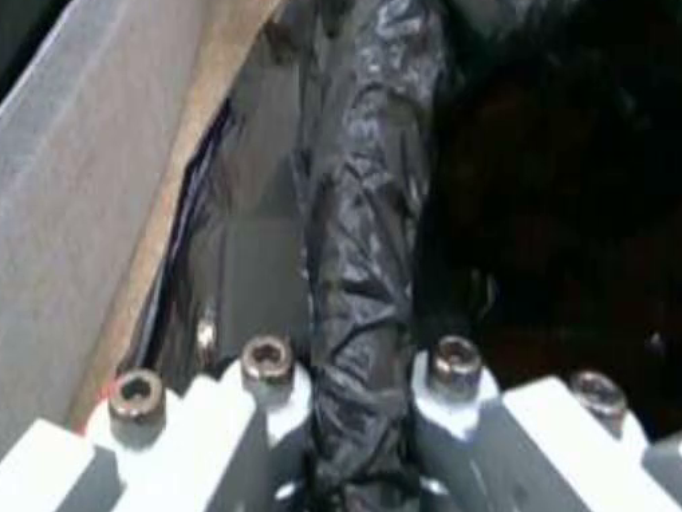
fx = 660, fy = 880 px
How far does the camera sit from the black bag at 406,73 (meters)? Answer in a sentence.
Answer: That's 0.119 m.
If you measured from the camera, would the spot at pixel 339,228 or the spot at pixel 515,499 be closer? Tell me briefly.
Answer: the spot at pixel 515,499
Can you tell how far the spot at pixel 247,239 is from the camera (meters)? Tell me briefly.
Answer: 0.115 m from the camera.
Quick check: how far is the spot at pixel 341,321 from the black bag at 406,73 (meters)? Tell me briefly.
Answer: Around 0.037 m, point to point.
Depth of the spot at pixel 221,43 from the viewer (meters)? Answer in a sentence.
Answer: It's roughly 0.856 m from the lens.
